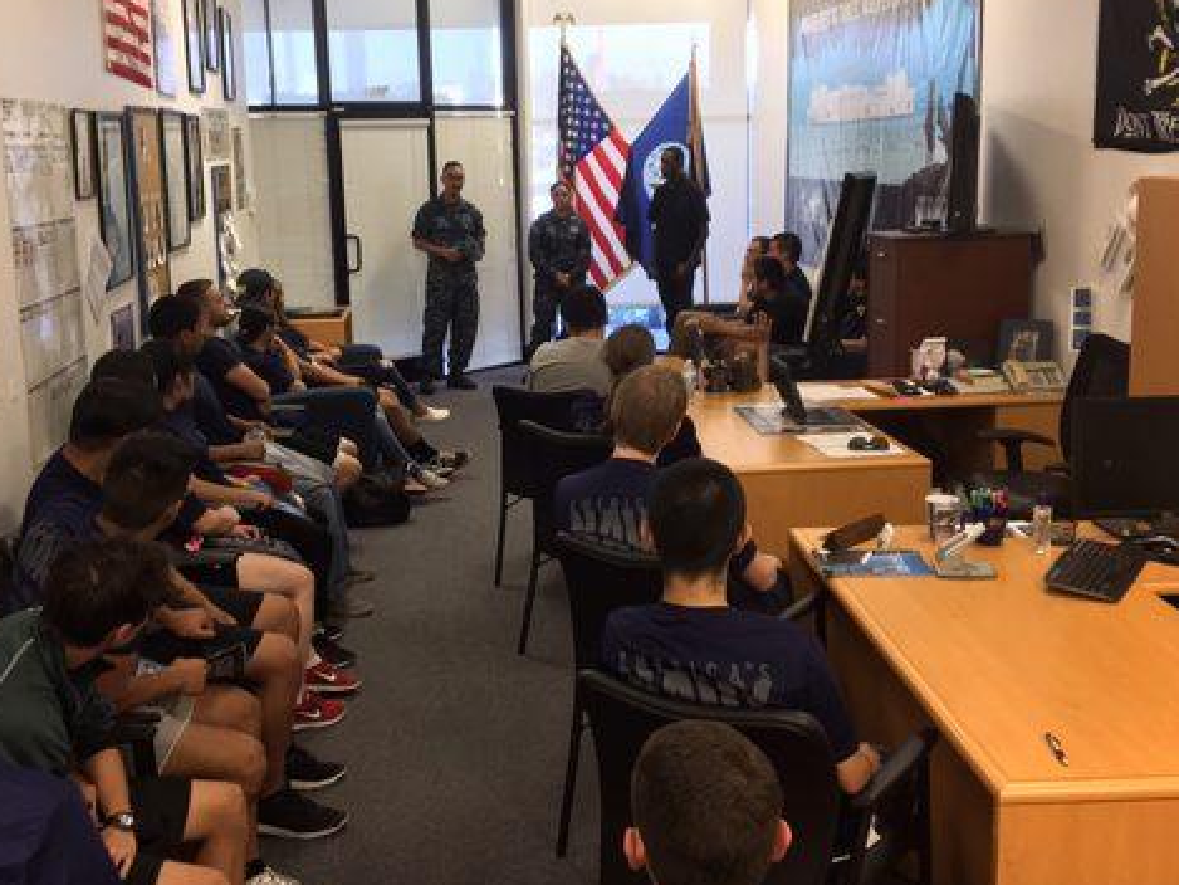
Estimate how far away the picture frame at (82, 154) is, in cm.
431.4
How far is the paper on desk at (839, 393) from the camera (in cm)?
501.2
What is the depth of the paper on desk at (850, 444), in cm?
403.9
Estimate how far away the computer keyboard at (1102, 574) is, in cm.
283.4
